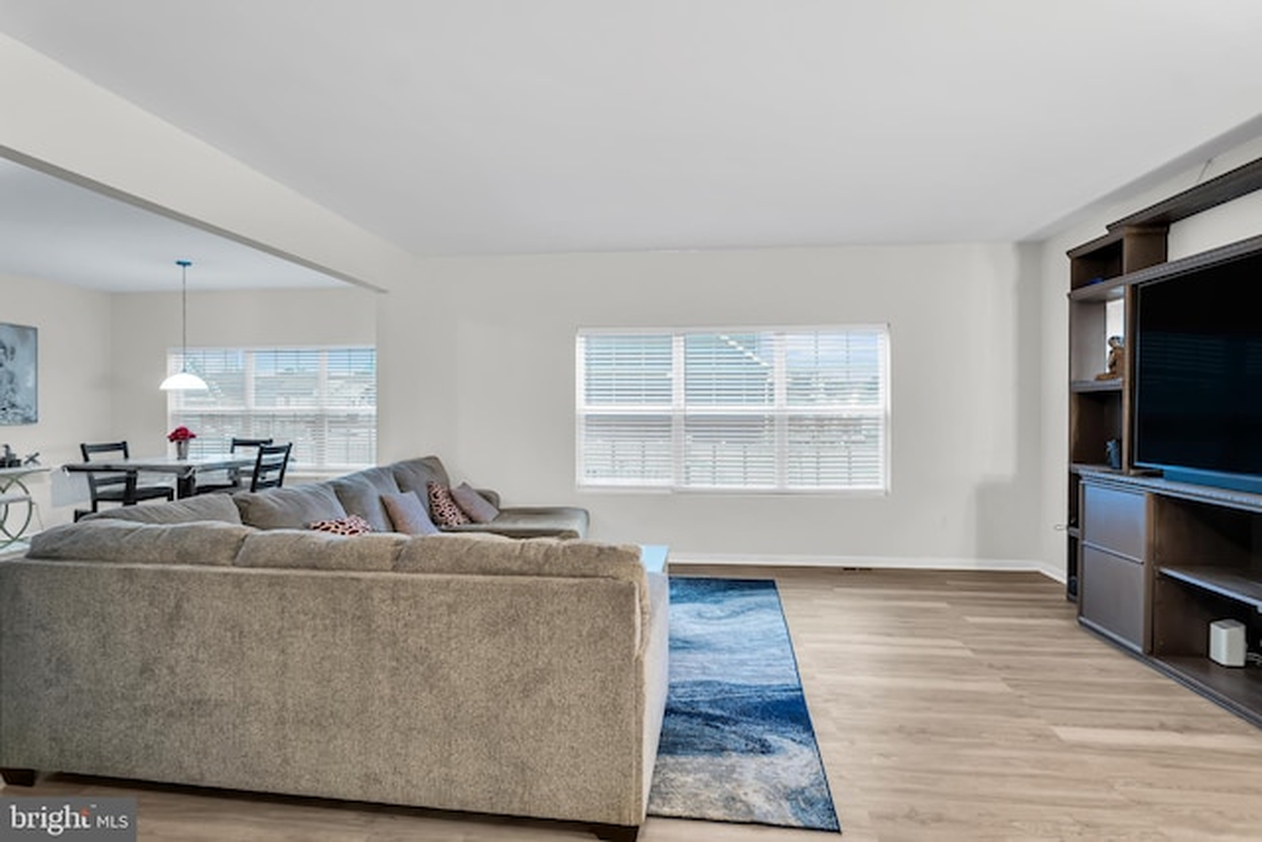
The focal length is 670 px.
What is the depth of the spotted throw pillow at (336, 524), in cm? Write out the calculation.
Endpoints: (308, 528), (369, 524)
Physical size ≈ 27.7 cm
Apparent size = √((369 − 308)² + (528 − 524)²) = 61 px
Depth = focal length × physical size ÷ apparent size = 670 × 27.7 ÷ 61 = 304.2 cm
